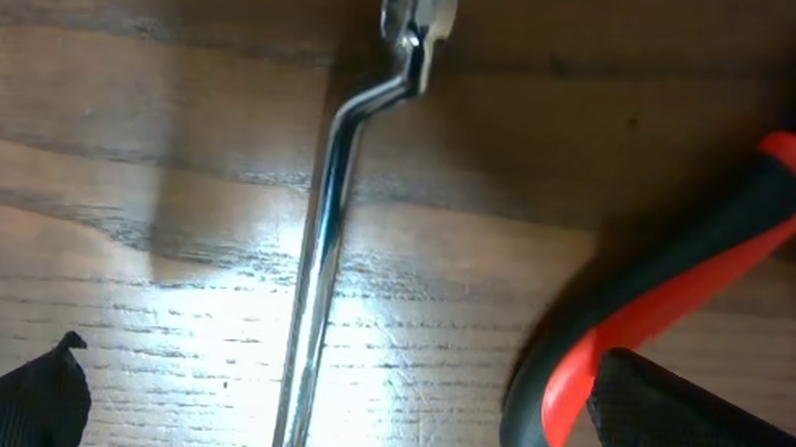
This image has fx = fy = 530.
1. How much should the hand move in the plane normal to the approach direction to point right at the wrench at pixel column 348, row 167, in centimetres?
right by 0.3cm / up by 3.3cm
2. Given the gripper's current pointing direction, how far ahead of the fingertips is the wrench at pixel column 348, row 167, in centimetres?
around 2.6cm
